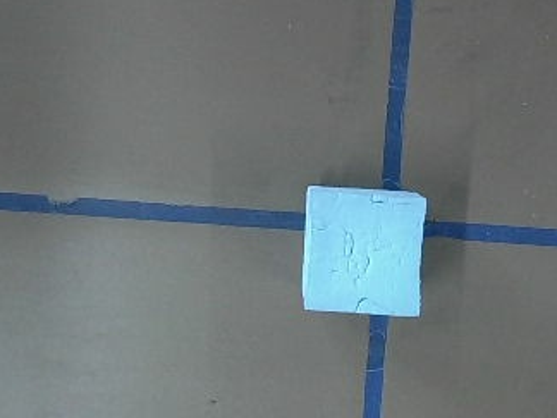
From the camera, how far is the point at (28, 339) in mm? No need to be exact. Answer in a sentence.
I'd estimate 465 millimeters.
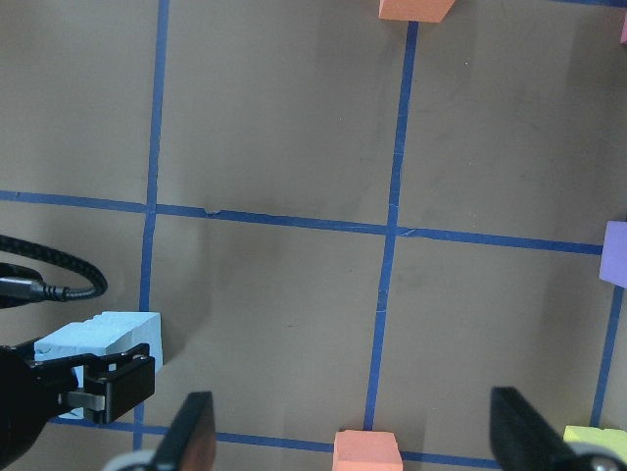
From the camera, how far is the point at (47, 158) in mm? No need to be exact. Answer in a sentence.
I'd estimate 460 millimeters.
